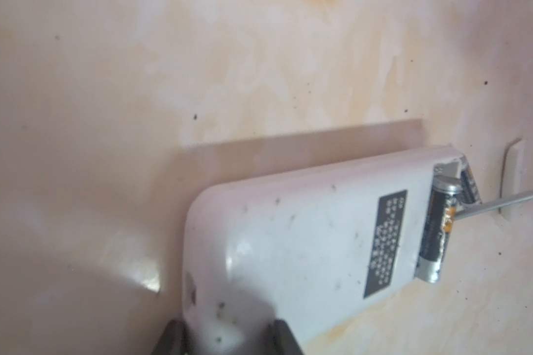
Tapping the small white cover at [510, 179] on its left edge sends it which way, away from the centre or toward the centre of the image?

away from the centre

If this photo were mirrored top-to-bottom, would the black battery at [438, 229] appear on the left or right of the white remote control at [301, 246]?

right

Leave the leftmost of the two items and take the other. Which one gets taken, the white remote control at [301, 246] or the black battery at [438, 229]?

the black battery

